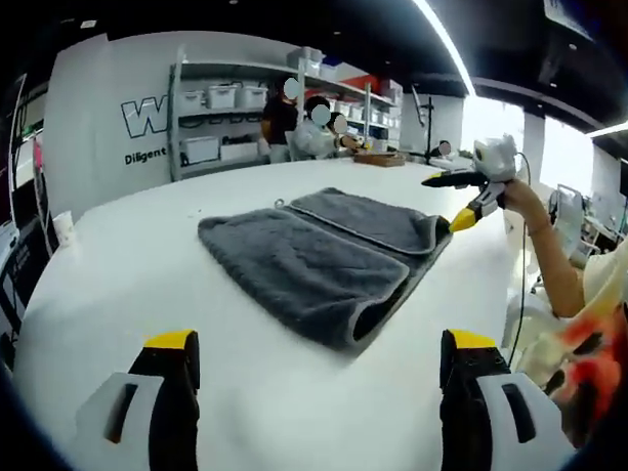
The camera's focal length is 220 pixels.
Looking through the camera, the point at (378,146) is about 157.8 inches away.
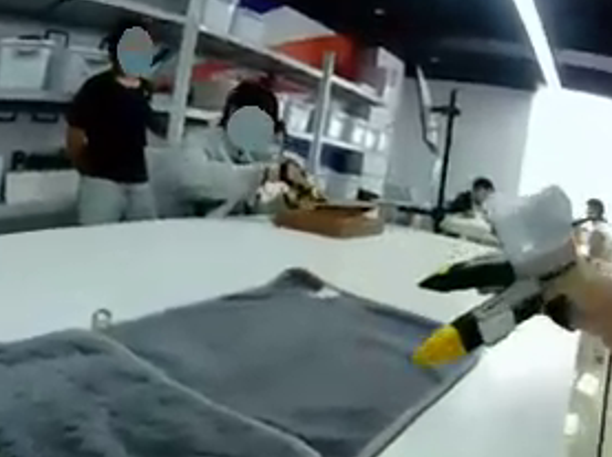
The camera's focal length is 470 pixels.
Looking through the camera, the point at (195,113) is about 112.8 inches away.
